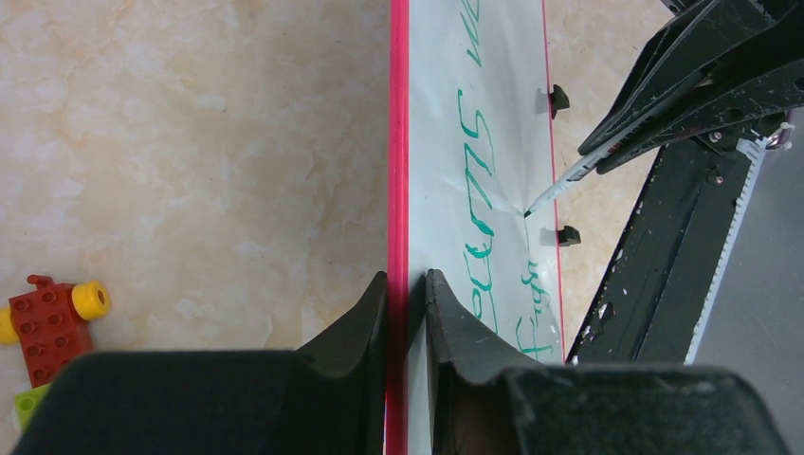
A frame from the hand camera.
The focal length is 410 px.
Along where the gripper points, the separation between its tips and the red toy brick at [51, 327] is 4.3 cm.
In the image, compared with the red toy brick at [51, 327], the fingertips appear higher.
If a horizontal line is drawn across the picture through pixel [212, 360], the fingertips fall above it.
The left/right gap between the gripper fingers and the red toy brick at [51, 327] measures 24.3 cm left.
